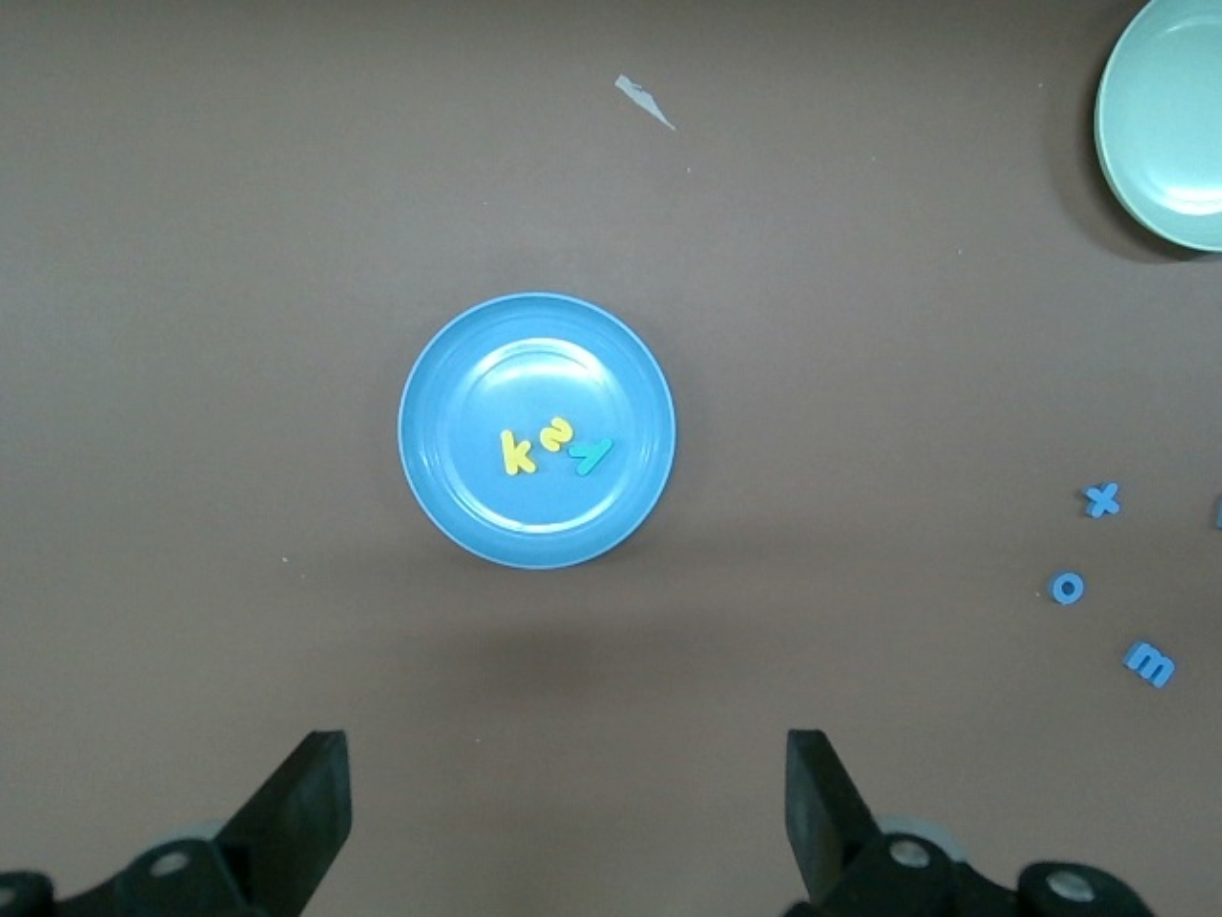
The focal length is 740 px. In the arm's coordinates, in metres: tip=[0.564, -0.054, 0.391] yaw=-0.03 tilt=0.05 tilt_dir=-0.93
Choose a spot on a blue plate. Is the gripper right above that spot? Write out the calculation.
Blue plate: at (476, 383)
Where the gripper would land: (585, 482)
Offset right in the image ≈ -0.077 m
Offset up in the image ≈ 0.075 m
Image right, in the arm's axes = (cos(yaw), sin(yaw)) = (cos(-0.03), sin(-0.03)) = (1.000, -0.030)
Image up, in the arm's axes = (-sin(yaw), cos(yaw)) = (0.030, 1.000)
Move = offset right × image right + offset up × image up = -0.077 × (1.000, -0.030) + 0.075 × (0.030, 1.000) = (-0.075, 0.077) m
New position = tip + move = (0.564, -0.054) + (-0.075, 0.077) = (0.489, 0.023) m
Length of the move = √((-0.075)² + 0.077²) = 0.107 m
Lined up (within 0.02 m)? 0.107 ≥ 0.02, so no
